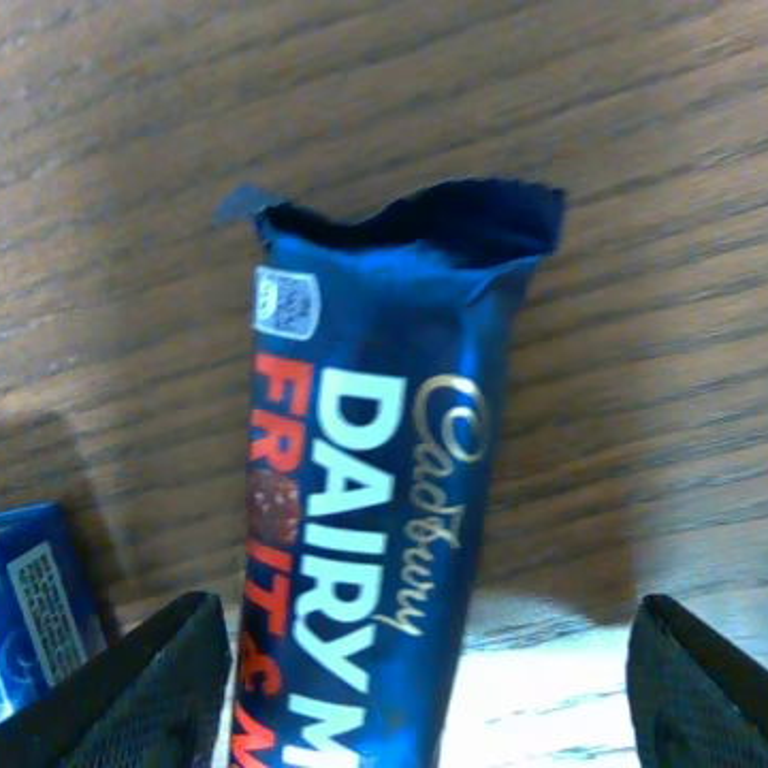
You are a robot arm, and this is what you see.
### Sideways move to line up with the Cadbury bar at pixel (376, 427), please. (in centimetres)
Left by 0.4 cm

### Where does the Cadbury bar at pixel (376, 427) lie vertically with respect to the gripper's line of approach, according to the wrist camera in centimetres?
Up by 3.4 cm

